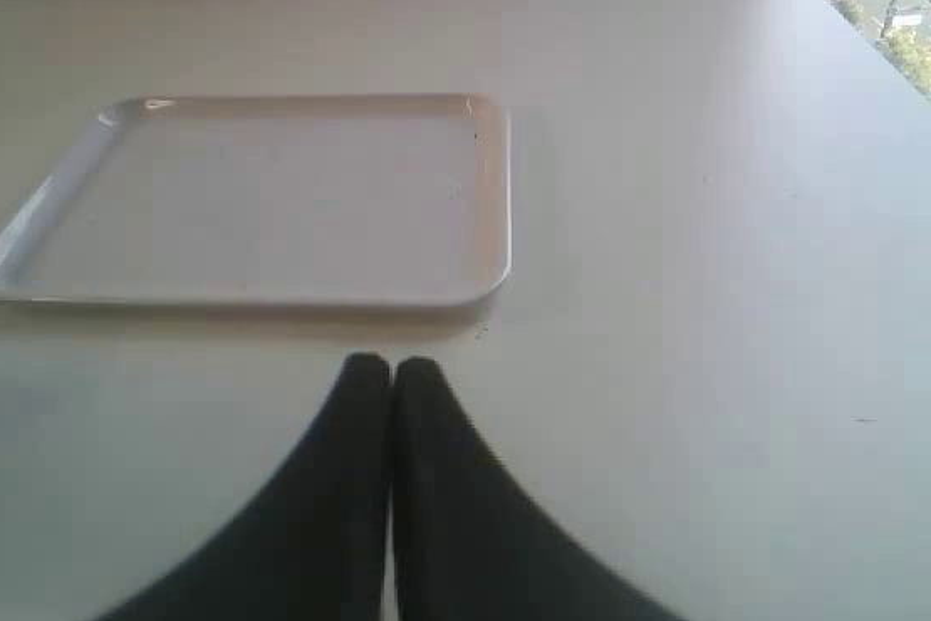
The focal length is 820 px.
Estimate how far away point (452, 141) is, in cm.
49.1
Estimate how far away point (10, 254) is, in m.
0.44
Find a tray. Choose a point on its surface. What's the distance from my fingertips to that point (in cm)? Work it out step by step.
Where the fingertips would meet: pixel (388, 410), depth ≈ 12.0 cm
Tray: pixel (354, 200), depth ≈ 45.2 cm
Forward = object depth − fingertip depth = 45.2 − 12.0 = 33.2 cm
Right of the fingertips ≈ -2.0 cm
Down from the fingertips ≈ -2.7 cm
Total distance = √(forward² + right² + down²) = √(33.2² + (-2.0)² + (-2.7)²) = 33.4 cm
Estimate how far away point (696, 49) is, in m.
0.56
